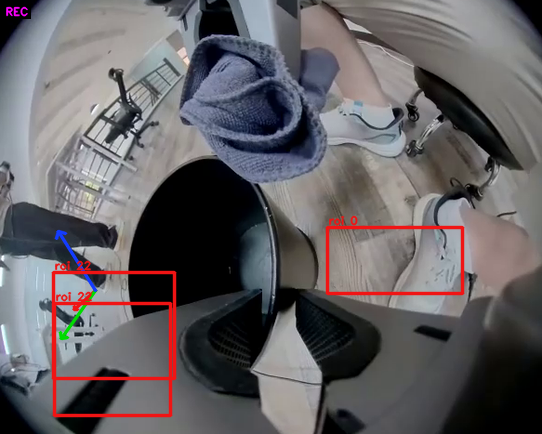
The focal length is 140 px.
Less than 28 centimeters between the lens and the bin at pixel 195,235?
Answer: Yes.
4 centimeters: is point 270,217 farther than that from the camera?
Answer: Yes.
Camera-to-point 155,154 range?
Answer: Roughly 98.8 centimeters.
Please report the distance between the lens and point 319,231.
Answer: Roughly 30.9 centimeters.
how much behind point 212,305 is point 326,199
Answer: Roughly 25.8 centimeters.
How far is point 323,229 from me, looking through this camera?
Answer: Roughly 30.7 centimeters.
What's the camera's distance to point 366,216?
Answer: Roughly 27.6 centimeters.
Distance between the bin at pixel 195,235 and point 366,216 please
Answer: Roughly 33.9 centimeters.
